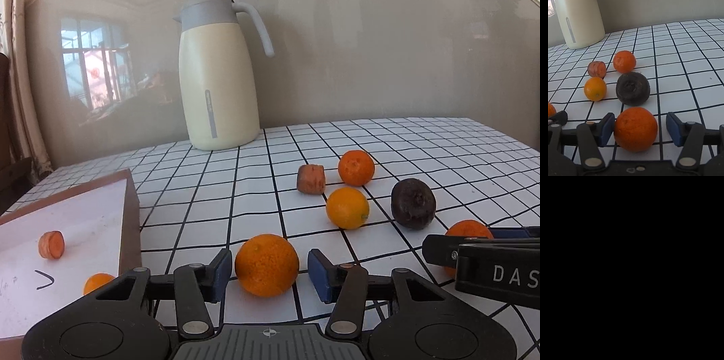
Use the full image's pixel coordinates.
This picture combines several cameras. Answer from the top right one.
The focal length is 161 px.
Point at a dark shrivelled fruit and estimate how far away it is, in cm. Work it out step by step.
Pixel: (633, 88)
Endpoints: (615, 88), (650, 88)
Span in the image = 650 − 615 = 35 px
True span ≈ 4.3 cm
Distance from the camera = focal length × true span / span in the image = 161 × 4.3 / 35 = 19.8 cm
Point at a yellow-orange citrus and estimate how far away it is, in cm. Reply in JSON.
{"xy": [595, 88], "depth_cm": 21.1}
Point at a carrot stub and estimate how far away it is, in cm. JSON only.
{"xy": [597, 69], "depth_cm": 26.8}
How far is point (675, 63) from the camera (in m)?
0.281
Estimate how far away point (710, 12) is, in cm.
49.9
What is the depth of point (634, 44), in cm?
39.3
